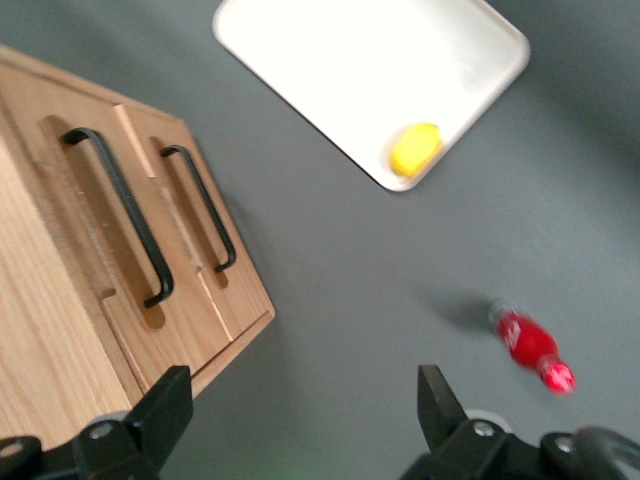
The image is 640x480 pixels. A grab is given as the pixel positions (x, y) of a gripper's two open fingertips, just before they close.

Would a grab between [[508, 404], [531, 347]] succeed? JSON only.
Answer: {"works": false, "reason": "slips"}

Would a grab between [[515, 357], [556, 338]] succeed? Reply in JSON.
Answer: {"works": false, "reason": "slips"}

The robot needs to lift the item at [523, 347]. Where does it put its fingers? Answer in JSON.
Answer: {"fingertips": [[520, 384], [571, 343]]}

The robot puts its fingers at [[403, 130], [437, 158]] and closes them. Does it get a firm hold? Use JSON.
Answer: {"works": true}

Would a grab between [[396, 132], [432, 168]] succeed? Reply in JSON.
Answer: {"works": true}

